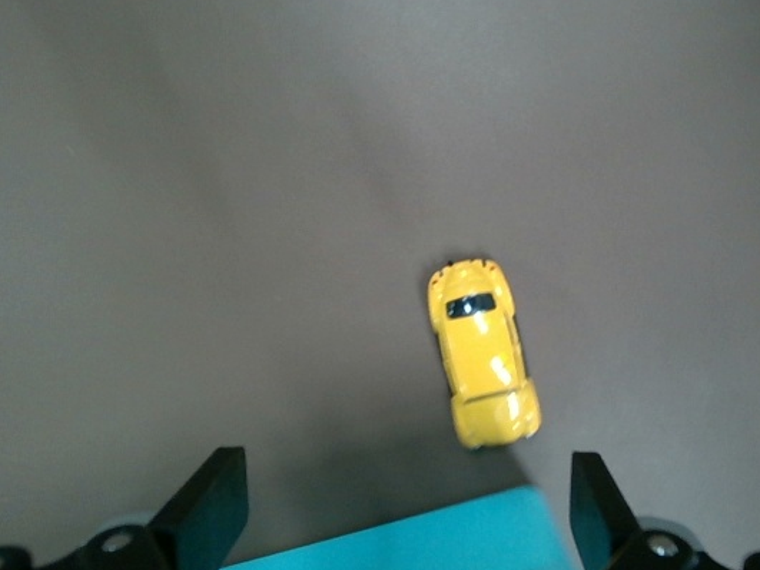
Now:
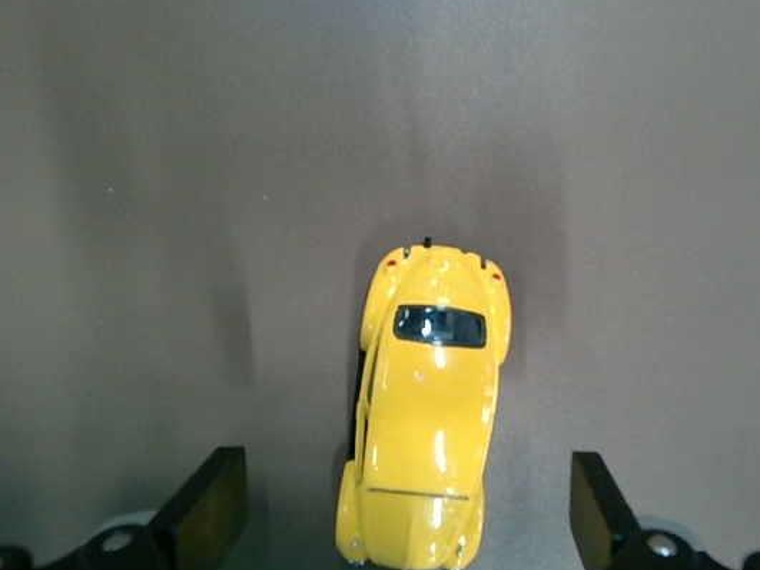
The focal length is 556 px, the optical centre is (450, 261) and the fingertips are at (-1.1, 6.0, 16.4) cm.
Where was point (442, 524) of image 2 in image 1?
[514, 411]
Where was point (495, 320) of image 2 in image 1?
[500, 292]
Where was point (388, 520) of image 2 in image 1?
[483, 418]
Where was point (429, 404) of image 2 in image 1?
[481, 347]
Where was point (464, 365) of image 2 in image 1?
[490, 321]
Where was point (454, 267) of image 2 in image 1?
[468, 271]
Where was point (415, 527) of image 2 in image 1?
[499, 417]
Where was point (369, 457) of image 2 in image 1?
[460, 387]
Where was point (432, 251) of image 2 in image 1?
[454, 267]
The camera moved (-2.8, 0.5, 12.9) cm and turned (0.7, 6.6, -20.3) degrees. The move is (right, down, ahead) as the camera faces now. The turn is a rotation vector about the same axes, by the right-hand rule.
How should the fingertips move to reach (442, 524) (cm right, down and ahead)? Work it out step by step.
In image 1: (514, 411)
Lens distortion: small
Corrected for the turn = (514, 411) rotated by (-0.7, -6.6, 20.3) degrees = (394, 420)
Parallax in y = 420 − 524 = -104 px
Pixels from centre = 420 − 261 = 159 px
Depth = (focal length × move down − pixels from centre × move ahead) / parallax = (556 × 0.5 − 159 × 12.9) / (-104) = (278 − 2051.1) / (-104) = -1773.1 / (-104) = 17.0 cm
Right of the camera = (x − centre x) × depth / focal length = (442 − 450) × 17.0 / 556 = -0.2 cm
Down from the camera = (y − centre y) × depth / focal length = (524 − 261) × 17.0 / 556 = 8.0 cm
From the fingertips = (right, down, depth) − fingertips = (-0.2, 8.0, 17.0) − (-1.1, 6.0, 16.4) = (0.9, 2.0, 0.6) cm
Between the fingers? no
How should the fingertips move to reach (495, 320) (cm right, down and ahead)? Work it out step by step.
In image 1: (500, 292)
Lens distortion: small
Corrected for the turn = (500, 292) rotated by (-0.7, -6.6, 20.3) degrees = (422, 303)
Parallax in x = 422 − 495 = -73 px
Pixels from centre = 422 − 450 = -28 px
Depth = (focal length × move right − pixels from centre × move ahead) / parallax = (556 × (-2.8) − (-28) × 12.9) / (-73) = (-1556.8 − (-361.2)) / (-73) = -1195.6 / (-73) = 16.4 cm
Right of the camera = (x − centre x) × depth / focal length = (495 − 450) × 16.4 / 556 = 1.3 cm
Down from the camera = (y − centre y) × depth / focal length = (320 − 261) × 16.4 / 556 = 1.7 cm
From the fingertips = (right, down, depth) − fingertips = (1.3, 1.7, 16.4) − (-1.1, 6.0, 16.4) = (2.4, -4.3, 0.0) cm
Between the fingers? no
